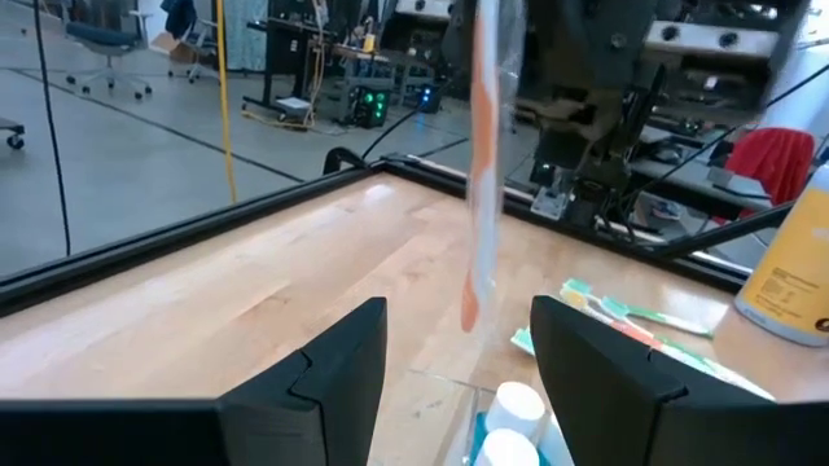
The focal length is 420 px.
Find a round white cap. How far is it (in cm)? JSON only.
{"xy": [516, 412], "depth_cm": 18.2}
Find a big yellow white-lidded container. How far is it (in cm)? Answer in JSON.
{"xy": [784, 293], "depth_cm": 52.8}
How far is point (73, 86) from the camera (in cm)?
391.4
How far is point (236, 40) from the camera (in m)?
5.306
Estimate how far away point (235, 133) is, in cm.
380.6
